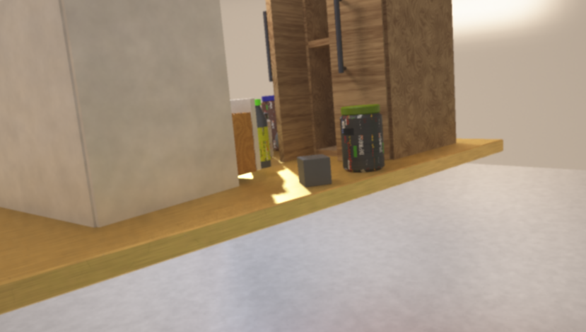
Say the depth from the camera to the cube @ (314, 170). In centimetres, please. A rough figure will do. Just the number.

73

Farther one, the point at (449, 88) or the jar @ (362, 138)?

point at (449, 88)

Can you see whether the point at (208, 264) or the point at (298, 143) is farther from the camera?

point at (208, 264)

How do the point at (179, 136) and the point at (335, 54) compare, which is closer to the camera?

point at (179, 136)

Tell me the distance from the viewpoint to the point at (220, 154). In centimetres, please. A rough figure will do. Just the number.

75

